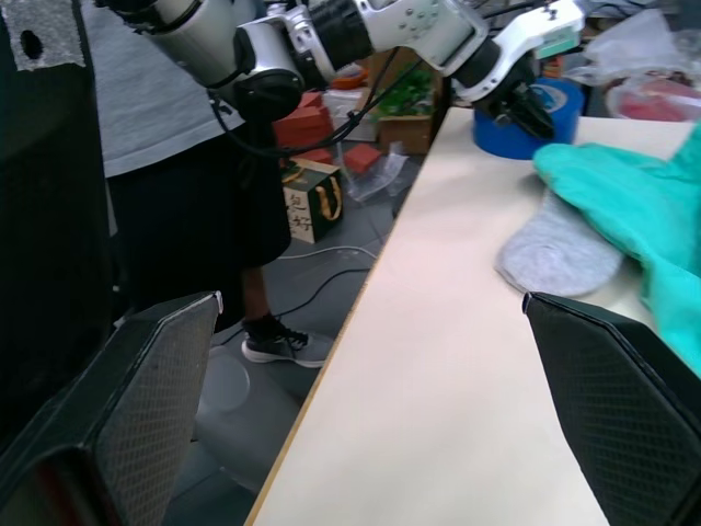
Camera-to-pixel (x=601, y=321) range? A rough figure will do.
~3 inches.
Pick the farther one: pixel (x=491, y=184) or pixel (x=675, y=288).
Pixel (x=491, y=184).
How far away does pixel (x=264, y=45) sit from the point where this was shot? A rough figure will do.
~14 inches.
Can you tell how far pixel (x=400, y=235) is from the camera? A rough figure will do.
~15 inches.
